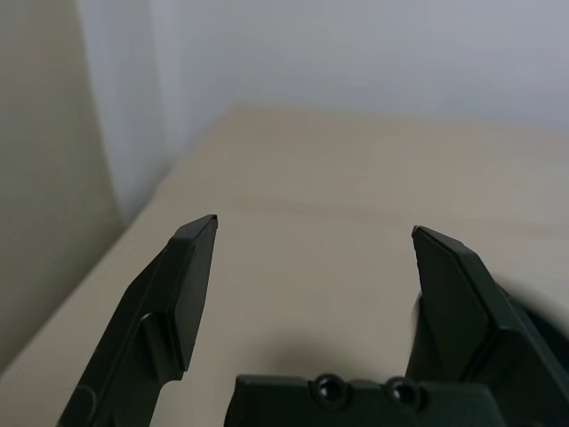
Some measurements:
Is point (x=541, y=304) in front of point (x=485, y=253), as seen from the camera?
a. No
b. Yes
b.
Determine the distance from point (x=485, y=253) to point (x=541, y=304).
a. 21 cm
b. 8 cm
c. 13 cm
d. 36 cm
b.
